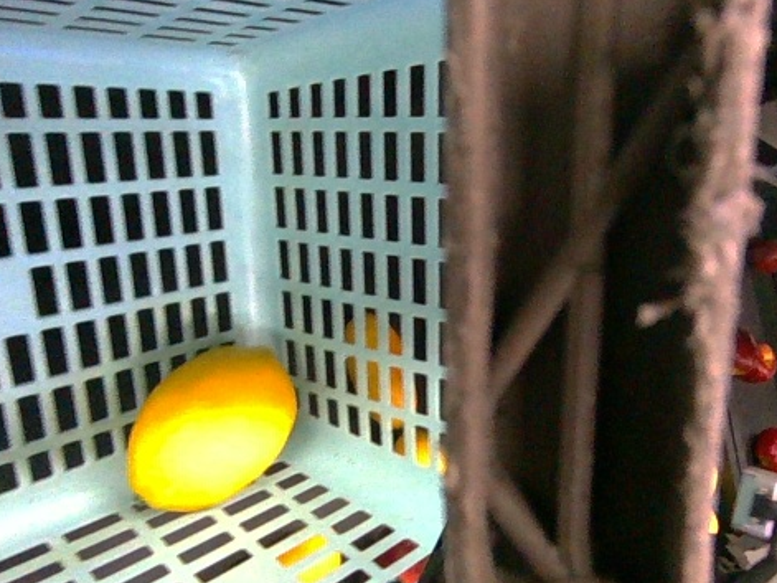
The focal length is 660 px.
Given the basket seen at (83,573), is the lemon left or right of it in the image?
right
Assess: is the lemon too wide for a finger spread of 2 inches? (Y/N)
Y
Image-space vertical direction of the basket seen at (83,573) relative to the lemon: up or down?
down
